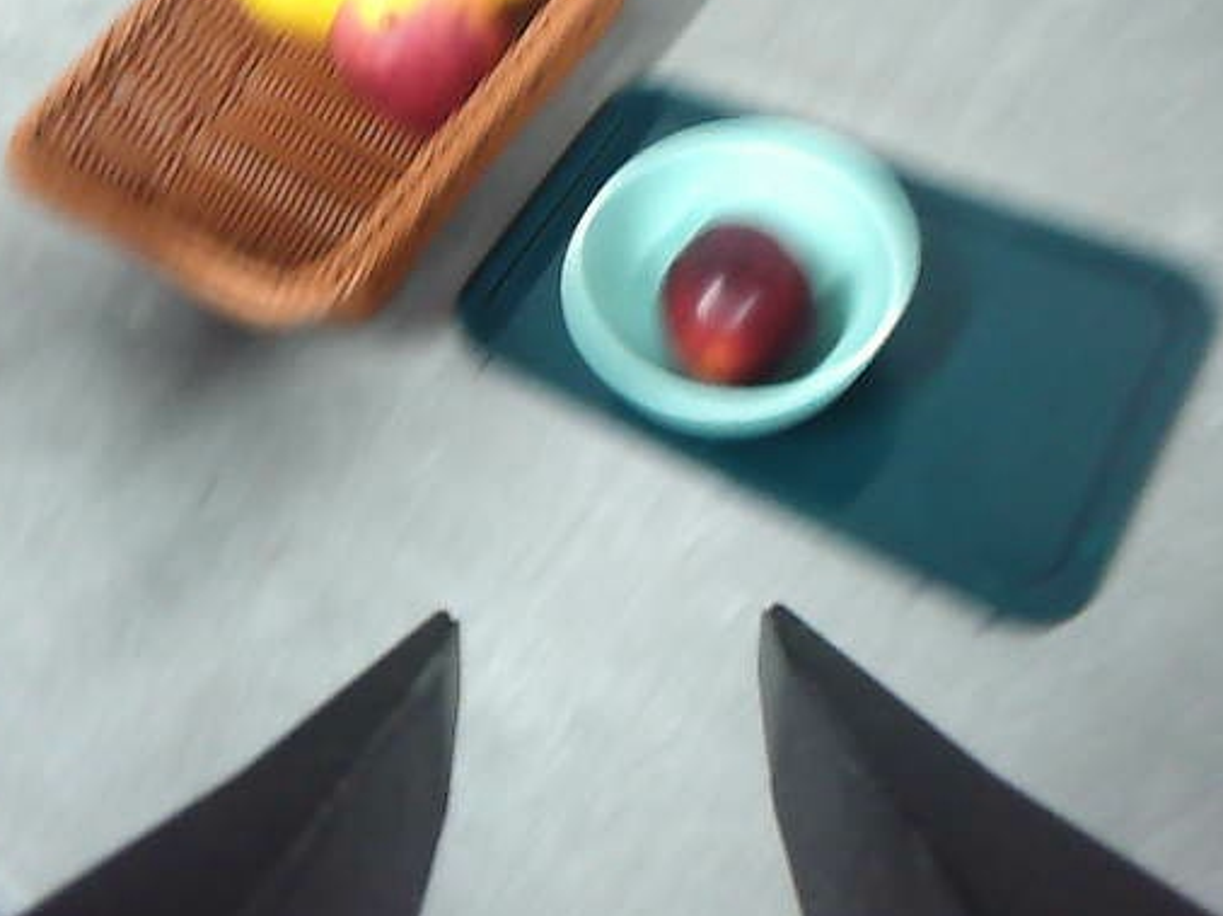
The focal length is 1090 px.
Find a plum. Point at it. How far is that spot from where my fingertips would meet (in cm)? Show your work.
Where the fingertips would meet: pixel (612, 644), depth ≈ 12.3 cm
Plum: pixel (738, 303), depth ≈ 37.6 cm
Ahead = object depth - fingertip depth = 37.6 - 12.3 = 25.3 cm
Right of the fingertips ≈ 4.5 cm
Down from the fingertips ≈ -5.7 cm
Distance = √(ahead² + right² + down²) = √(25.3² + 4.5² + (-5.7)²) = 26.3 cm
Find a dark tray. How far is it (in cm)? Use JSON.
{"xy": [1047, 412], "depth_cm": 39.8}
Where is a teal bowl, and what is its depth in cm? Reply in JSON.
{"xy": [851, 221], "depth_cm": 40.5}
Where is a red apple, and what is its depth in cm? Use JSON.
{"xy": [416, 44], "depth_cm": 44.9}
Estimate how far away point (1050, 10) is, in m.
0.491
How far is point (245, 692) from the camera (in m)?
0.400
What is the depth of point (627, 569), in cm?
39.9
